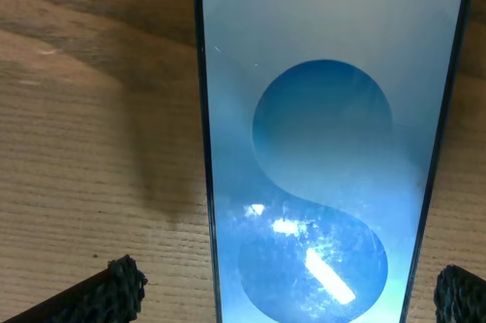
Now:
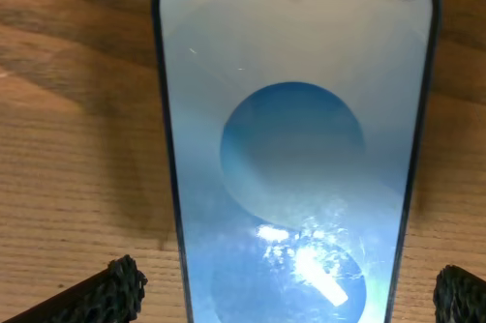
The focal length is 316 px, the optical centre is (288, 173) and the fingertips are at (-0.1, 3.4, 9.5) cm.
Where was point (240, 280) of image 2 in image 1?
[266, 252]
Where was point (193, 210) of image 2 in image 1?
[224, 184]
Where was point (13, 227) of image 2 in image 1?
[54, 198]
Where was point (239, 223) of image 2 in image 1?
[268, 199]
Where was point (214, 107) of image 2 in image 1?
[249, 86]
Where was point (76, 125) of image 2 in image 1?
[117, 101]
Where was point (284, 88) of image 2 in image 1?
[316, 66]
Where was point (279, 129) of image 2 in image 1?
[310, 107]
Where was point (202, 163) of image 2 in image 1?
[234, 141]
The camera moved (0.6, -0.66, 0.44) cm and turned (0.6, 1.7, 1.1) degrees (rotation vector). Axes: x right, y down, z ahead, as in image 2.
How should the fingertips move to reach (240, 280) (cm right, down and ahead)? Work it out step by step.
Match in image 1: (266, 252)
Lens distortion: small
Corrected for the turn = (266, 252) rotated by (-0.6, -1.7, -1.1) degrees = (258, 256)
Shift in y = 256 - 280 = -24 px
Pixels from centre = 256 - 173 = 83 px
Depth = (focal length × move down - pixels from centre × move ahead) / shift = (316 × (-0.66) - 83 × 0.44) / (-24) = (-208.56 - 36.52) / (-24) = -245.08 / (-24) = 10.2 cm
Right of the camera = (x - centre x) × depth / focal length = (240 - 288) × 10.2 / 316 = -1.5 cm
Down from the camera = (y - centre y) × depth / focal length = (280 - 173) × 10.2 / 316 = 3.5 cm
From the fingertips = (right, down, depth) - fingertips = (-1.5, 3.5, 10.2) - (-0.1, 3.4, 9.5) = (-1.4, 0.1, 0.7) cm
Between the fingers? maybe
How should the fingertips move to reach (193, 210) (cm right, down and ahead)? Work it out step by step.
Match in image 1: (224, 184)
Lens distortion: small
Corrected for the turn = (224, 184) rotated by (-0.6, -1.7, -1.1) degrees = (214, 189)
Shift in x = 214 - 193 = 21 px
Pixels from centre = 214 - 288 = -74 px
Depth = (focal length × move right - pixels from centre × move ahead) / shift = (316 × 0.6 - (-74) × 0.44) / 21 = (189.6 - (-32.56)) / 21 = 222.16 / 21 = 10.6 cm
Right of the camera = (x - centre x) × depth / focal length = (193 - 288) × 10.6 / 316 = -3.2 cm
Down from the camera = (y - centre y) × depth / focal length = (210 - 173) × 10.6 / 316 = 1.2 cm
From the fingertips = (right, down, depth) - fingertips = (-3.2, 1.2, 10.6) - (-0.1, 3.4, 9.5) = (-3.1, -2.2, 1.1) cm
Between the fingers? no
